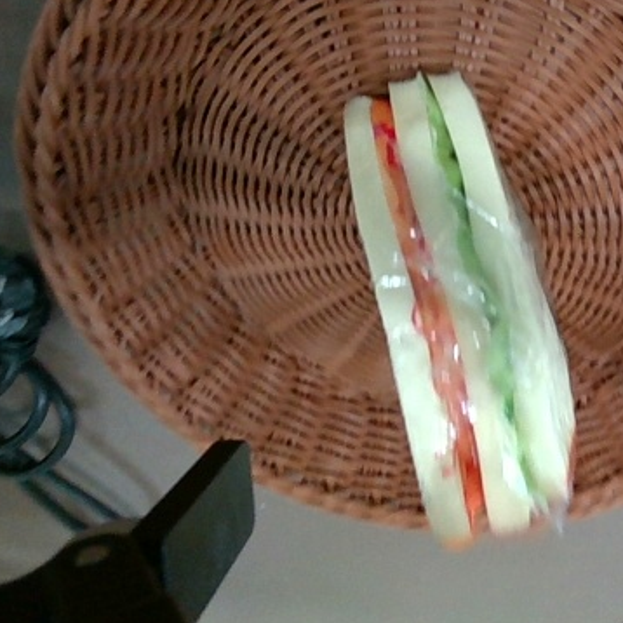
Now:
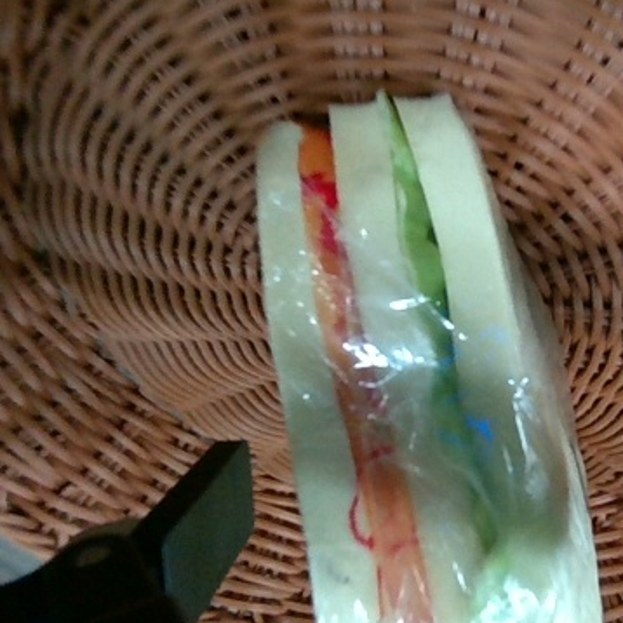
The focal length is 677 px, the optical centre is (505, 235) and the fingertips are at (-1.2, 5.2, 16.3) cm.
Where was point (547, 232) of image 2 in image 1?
[525, 164]
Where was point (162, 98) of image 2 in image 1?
[278, 92]
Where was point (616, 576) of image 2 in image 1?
[595, 438]
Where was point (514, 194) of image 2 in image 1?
[502, 139]
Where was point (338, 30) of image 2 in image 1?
[390, 40]
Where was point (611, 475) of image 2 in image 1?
[587, 364]
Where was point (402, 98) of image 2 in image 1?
[432, 74]
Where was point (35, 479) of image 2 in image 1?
[176, 374]
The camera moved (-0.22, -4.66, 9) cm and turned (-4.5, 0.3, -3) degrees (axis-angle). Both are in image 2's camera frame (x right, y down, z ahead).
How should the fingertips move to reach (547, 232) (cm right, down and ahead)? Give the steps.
Match in image 1: (525, 164)
Lens distortion: small
Corrected for the turn = (525, 164) rotated by (4.5, -0.3, 3) degrees = (527, 111)
Disparity in y = 111 − 232 = -121 px
Pixels from centre = 111 − 235 = -124 px
Depth = (focal length × move down − pixels from centre × move ahead) ÷ disparity = (677 × (-4.66) − (-124) × 9) ÷ (-121) = (-3154.82 − (-1116)) ÷ (-121) = -2038.82 ÷ (-121) = 16.8 cm
Right of the camera = (x − centre x) × depth ÷ focal length = (547 − 505) × 16.8 ÷ 677 = 1.0 cm
Down from the camera = (y − centre y) × depth ÷ focal length = (232 − 235) × 16.8 ÷ 677 = -0.1 cm
Offset = (right, down, depth) − fingertips = (1.0, -0.1, 16.8) − (-1.2, 5.2, 16.3) = (2.2, -5.3, 0.5) cm
Would closing now pinch that exact spot? no
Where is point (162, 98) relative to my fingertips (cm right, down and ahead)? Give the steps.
Match in image 1: (278, 92)
Lens distortion: small
Corrected for the turn = (278, 92) rotated by (4.5, -0.3, 3) degrees = (279, 23)
Disparity in x = 279 − 162 = 117 px
Pixels from centre = 279 − 505 = -226 px
Depth = (focal length × move right − pixels from centre × move ahead) ÷ disparity = (677 × (-0.22) − (-226) × 9) ÷ 117 = (-148.94 − (-2034)) ÷ 117 = 1885.06 ÷ 117 = 16.1 cm
Right of the camera = (x − centre x) × depth ÷ focal length = (162 − 505) × 16.1 ÷ 677 = -8.2 cm
Down from the camera = (y − centre y) × depth ÷ focal length = (98 − 235) × 16.1 ÷ 677 = -3.3 cm
Offset = (right, down, depth) − fingertips = (-8.2, -3.3, 16.1) − (-1.2, 5.2, 16.3) = (-7.0, -8.5, -0.2) cm
Would closing now pinch that exact spot? no
